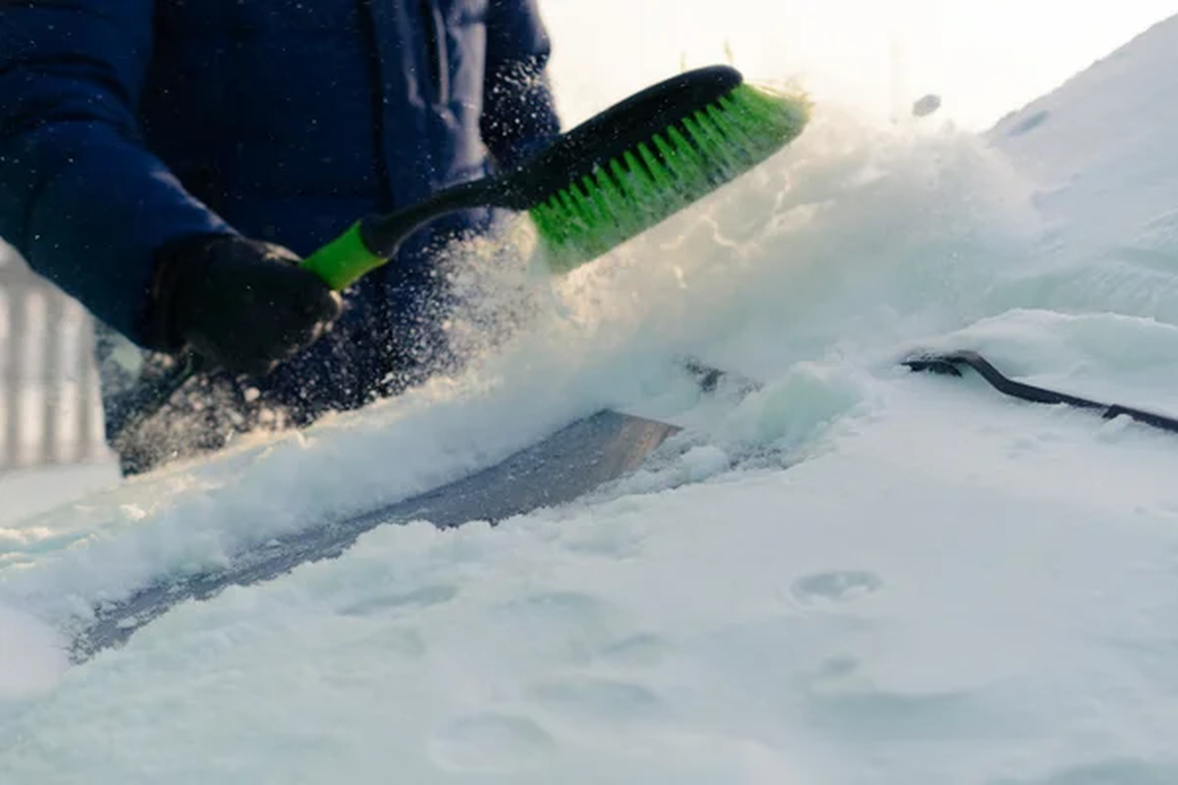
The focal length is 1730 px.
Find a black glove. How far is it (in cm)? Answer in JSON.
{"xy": [236, 303], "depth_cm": 122.2}
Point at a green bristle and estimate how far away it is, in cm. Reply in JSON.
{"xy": [666, 173], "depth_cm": 129.5}
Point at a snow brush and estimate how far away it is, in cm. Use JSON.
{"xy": [580, 183], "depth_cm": 127.7}
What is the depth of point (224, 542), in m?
1.15
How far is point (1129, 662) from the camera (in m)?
0.79
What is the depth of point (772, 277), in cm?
134.3
